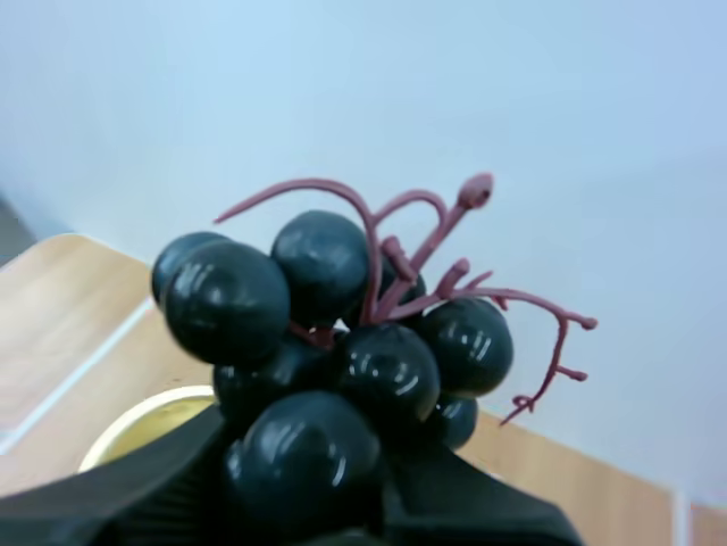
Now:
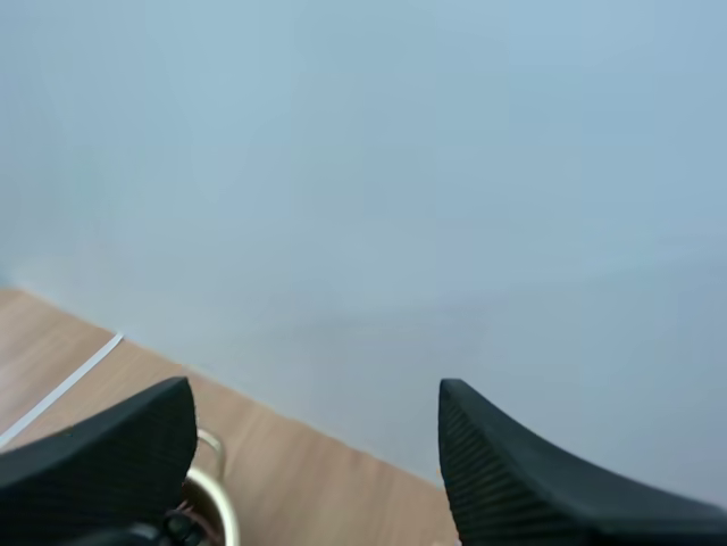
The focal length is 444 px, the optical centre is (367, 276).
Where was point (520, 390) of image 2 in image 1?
out of view
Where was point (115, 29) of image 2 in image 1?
out of view
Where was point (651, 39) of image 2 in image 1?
out of view
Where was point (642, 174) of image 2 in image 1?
out of view
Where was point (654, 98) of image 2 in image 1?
out of view
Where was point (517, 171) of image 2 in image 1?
out of view
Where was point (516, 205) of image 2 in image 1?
out of view
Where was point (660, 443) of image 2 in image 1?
out of view
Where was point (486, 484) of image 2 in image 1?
on the gripper
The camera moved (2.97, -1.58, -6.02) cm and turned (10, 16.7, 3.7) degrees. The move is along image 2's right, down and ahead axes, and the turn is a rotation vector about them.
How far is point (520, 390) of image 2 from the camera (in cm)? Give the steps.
Match in image 1: out of view, so can't triangulate
Depth by eye ≈ 39.8 cm
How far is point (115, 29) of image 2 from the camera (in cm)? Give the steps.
Match in image 1: out of view, so can't triangulate
Depth by eye ≈ 36.6 cm
